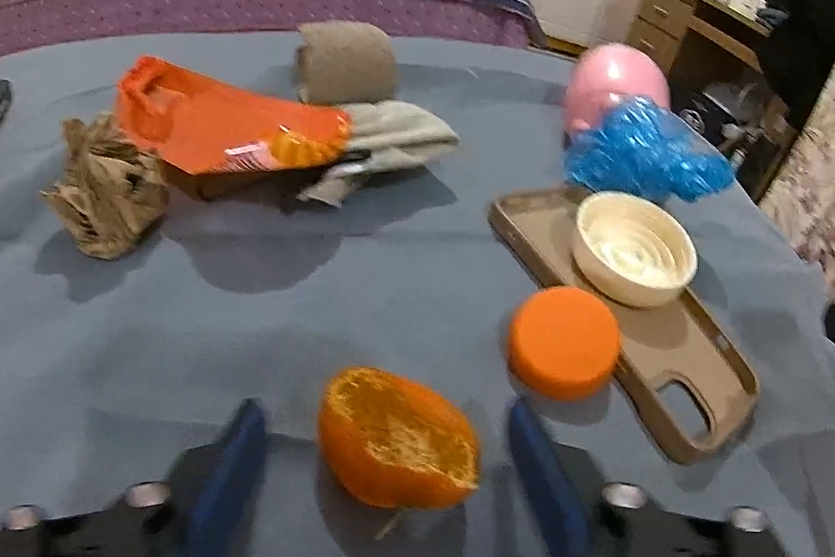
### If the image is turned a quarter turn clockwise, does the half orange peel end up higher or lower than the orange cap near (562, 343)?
higher

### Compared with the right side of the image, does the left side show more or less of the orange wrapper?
more

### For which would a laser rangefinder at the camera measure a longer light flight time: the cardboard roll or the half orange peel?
the cardboard roll

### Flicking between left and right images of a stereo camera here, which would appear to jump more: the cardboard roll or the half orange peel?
the half orange peel

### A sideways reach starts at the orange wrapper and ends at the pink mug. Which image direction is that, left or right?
right

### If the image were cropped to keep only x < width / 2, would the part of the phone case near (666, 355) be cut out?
yes

